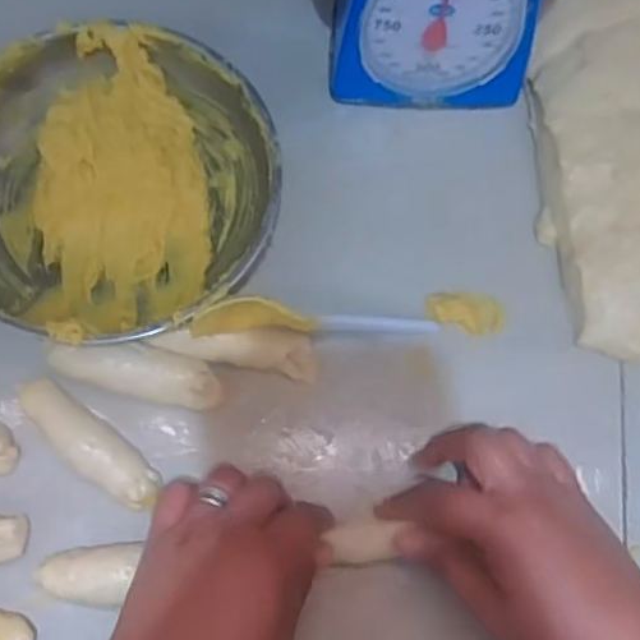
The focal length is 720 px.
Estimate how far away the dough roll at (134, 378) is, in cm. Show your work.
Edges: (48, 352), (222, 392)
Real size ≈ 10.2 cm
Size in the image = sqrt((222 - 48)^2 + (392 - 352)^2) = 179 px
Depth = focal length * real size / size in the image = 720 * 10.2 / 179 = 41.0 cm
